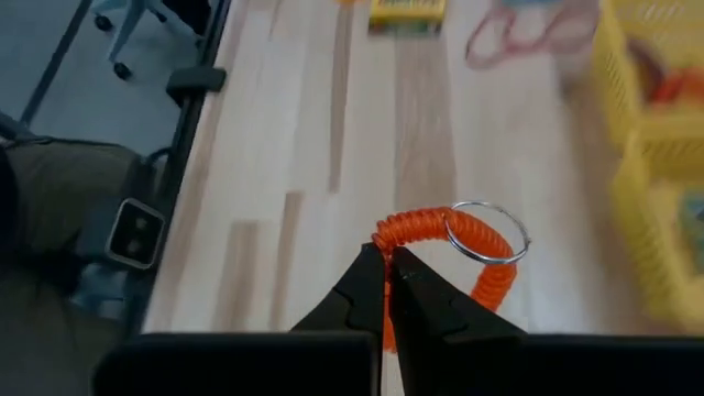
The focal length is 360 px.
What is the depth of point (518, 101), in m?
0.292
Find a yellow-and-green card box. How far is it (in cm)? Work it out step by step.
Position in the image: (399, 17)
Edge pixels: (370, 17), (443, 17)
Apparent size = 443 - 370 = 73 px
Physical size ≈ 7.1 cm
Depth = focal length · physical size / apparent size = 360 · 7.1 / 73 = 35.0 cm
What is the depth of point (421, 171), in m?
0.281
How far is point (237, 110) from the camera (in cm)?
33.5
